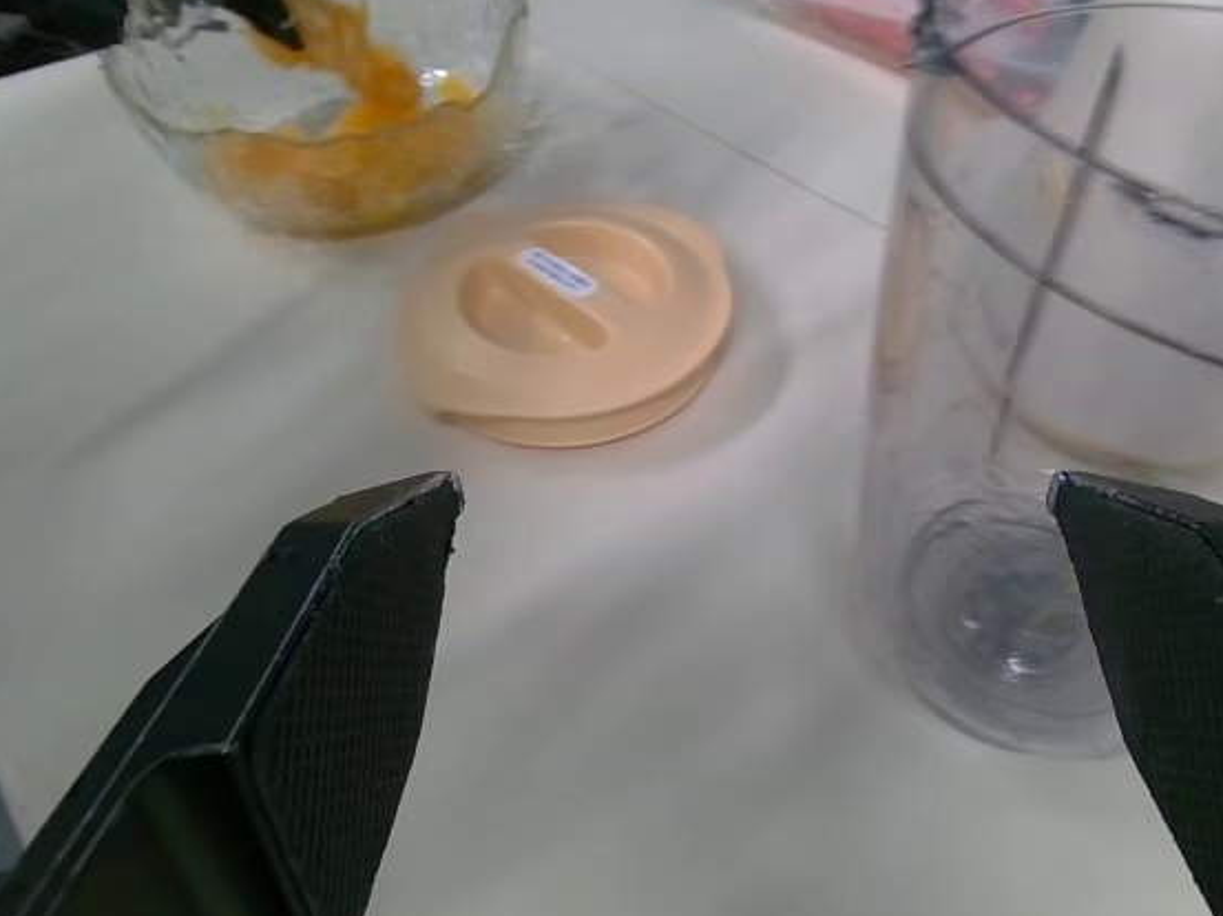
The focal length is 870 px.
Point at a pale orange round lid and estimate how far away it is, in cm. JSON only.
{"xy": [573, 324], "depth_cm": 32.7}
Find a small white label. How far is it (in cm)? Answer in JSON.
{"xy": [558, 273], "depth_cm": 33.6}
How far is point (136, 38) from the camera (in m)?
0.389
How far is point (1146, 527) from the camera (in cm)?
8.3
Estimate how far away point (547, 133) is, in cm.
45.7
